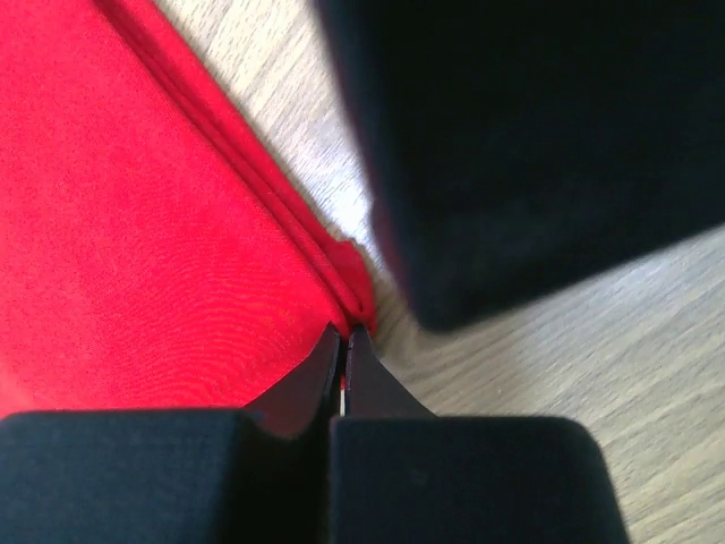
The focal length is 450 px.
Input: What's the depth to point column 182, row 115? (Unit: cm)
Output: It's about 14.0 cm away.
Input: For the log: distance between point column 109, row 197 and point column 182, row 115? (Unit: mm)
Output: Approximately 40 mm.
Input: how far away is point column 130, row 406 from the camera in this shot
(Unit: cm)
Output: Its depth is about 16.8 cm.
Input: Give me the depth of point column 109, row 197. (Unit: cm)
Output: Estimated at 15.1 cm.
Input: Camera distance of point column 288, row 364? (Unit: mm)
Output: The camera is 154 mm from point column 288, row 364.
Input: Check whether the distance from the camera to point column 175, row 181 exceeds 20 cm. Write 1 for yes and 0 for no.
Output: 0
